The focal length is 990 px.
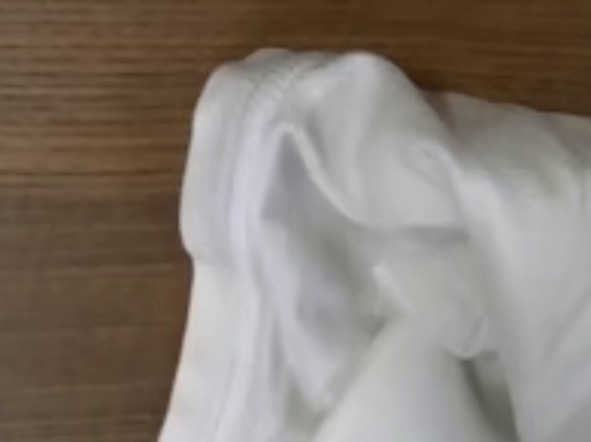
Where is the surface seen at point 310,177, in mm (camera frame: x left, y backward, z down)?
(-4, -228, -10)

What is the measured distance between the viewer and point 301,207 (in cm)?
23.4

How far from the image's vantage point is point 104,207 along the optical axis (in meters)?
0.25

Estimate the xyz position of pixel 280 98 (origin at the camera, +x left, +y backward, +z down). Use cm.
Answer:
(0.3, -22.4, -2.7)

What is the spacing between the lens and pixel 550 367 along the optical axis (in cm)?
22.1

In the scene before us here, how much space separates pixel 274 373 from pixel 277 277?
2.8cm

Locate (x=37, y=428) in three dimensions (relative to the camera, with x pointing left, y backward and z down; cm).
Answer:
(6.6, -25.3, 5.4)

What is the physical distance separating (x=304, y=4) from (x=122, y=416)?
4.47 inches

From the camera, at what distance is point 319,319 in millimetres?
252

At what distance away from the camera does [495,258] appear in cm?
21.3

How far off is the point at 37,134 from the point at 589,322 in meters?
0.14

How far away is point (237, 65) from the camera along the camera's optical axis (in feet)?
0.78

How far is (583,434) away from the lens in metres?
0.23

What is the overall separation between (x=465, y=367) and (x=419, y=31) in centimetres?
8.4

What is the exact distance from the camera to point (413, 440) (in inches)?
9.68

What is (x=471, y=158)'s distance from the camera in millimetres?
211
